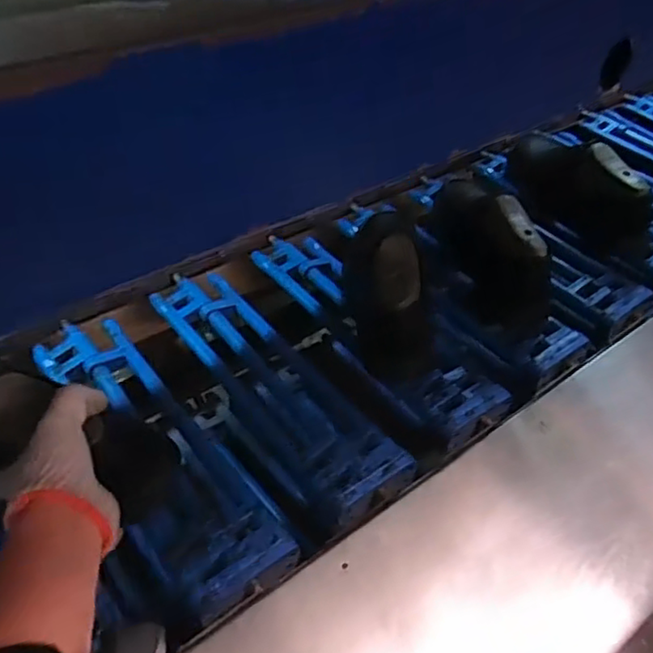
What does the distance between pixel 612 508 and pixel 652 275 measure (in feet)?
1.384

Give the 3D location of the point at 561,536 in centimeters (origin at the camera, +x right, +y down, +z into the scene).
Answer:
(20.2, 18.1, 53.5)

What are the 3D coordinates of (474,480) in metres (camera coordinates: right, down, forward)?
(0.134, 0.140, 0.572)

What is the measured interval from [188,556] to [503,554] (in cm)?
26.5

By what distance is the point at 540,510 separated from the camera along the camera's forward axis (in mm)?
555

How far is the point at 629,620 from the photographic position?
0.474 meters

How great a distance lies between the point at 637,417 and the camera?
631mm

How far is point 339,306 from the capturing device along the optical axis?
810 mm

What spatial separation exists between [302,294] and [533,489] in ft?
1.240

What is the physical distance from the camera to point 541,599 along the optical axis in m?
0.493

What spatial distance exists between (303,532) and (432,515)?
0.263 metres

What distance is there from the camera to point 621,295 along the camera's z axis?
31.76 inches

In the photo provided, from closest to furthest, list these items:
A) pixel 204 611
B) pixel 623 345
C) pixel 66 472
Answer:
pixel 66 472
pixel 204 611
pixel 623 345

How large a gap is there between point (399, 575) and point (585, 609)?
5.87 inches

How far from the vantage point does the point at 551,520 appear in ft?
1.795

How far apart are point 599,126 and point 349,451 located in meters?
0.917

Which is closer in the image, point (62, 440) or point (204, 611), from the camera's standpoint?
point (62, 440)

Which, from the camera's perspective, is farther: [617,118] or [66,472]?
[617,118]

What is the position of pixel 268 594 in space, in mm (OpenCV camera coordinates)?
(-46, 214, 514)

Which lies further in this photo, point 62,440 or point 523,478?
point 523,478

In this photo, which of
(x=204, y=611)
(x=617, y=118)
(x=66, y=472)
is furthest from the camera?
(x=617, y=118)

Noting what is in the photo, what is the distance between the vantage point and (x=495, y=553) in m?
0.525

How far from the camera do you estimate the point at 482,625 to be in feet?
1.555
